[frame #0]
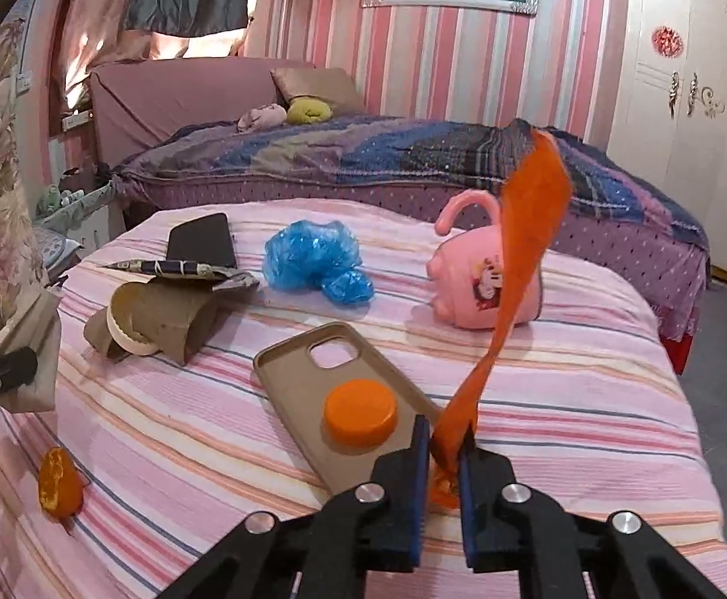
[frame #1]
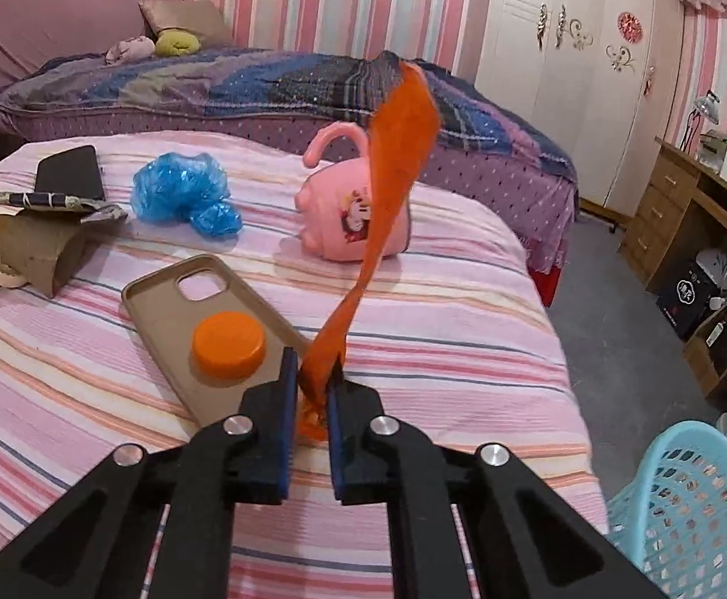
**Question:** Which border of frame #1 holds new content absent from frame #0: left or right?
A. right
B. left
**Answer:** A. right

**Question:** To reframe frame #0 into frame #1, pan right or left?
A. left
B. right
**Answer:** B. right

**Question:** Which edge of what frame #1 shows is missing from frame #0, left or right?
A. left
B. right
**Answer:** B. right

